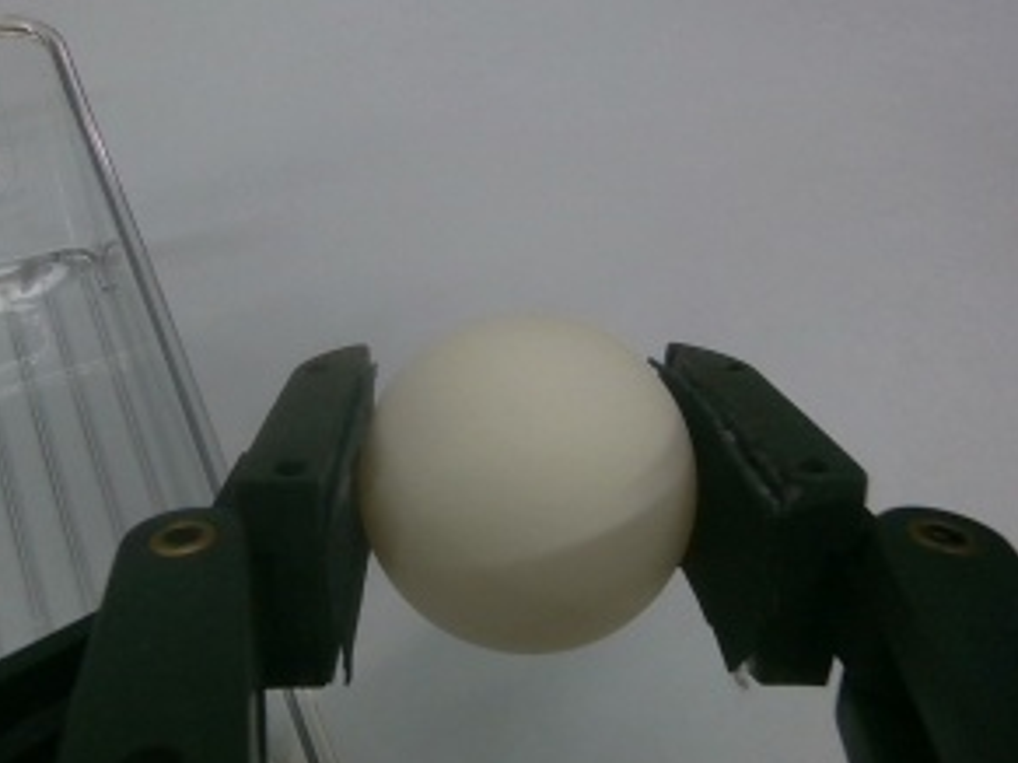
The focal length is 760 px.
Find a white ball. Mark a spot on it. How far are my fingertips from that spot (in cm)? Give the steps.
Where the fingertips would meet: pixel (513, 404), depth ≈ 11.2 cm
White ball: pixel (529, 463), depth ≈ 6.8 cm
Ahead = object depth − fingertip depth = 6.8 − 11.2 = -4.4 cm
Right of the fingertips ≈ -0.3 cm
Down from the fingertips ≈ 0.3 cm
Total distance = √(ahead² + right² + down²) = √((-4.4)² + (-0.3)² + 0.3²) = 4.4 cm
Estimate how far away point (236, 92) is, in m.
0.25
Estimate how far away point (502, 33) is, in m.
0.30
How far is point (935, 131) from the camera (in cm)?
33.2
